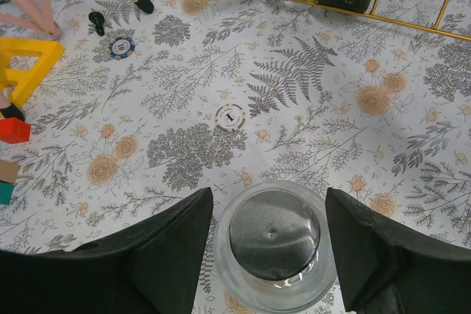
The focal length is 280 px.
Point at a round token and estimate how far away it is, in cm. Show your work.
Position in the image: (230, 114)
Opposite edges: (215, 117), (245, 117)
Apparent size = 245 - 215 = 30 px
Real size ≈ 4.0 cm
Depth = focal length · real size / apparent size = 280 · 4.0 / 30 = 37.3 cm
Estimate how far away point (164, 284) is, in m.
0.084
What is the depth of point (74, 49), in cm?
42.5
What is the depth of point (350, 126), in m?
0.364
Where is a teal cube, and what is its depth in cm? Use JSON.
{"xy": [3, 189], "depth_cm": 34.5}
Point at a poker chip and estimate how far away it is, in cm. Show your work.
Position in the image: (122, 45)
Opposite edges: (110, 50), (134, 43)
Apparent size = √((134 - 110)² + (50 - 43)²) = 25 px
Real size ≈ 3.8 cm
Depth = focal length · real size / apparent size = 280 · 3.8 / 25 = 42.6 cm
